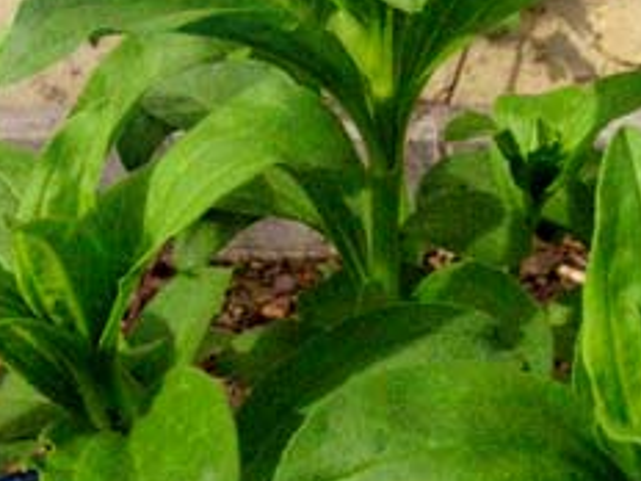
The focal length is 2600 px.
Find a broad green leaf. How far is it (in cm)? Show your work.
Pixel: (451, 463)
Edge pixels: (283, 457), (606, 474)
Size in pixels = √((606 − 283)² + (474 − 457)²) = 323 px
True size ≈ 6.0 cm
Depth = focal length × true size ÷ size in pixels = 2600 × 6.0 ÷ 323 = 48.3 cm
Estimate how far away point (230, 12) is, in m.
0.55
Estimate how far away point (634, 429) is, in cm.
47.6
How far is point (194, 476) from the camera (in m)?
0.49
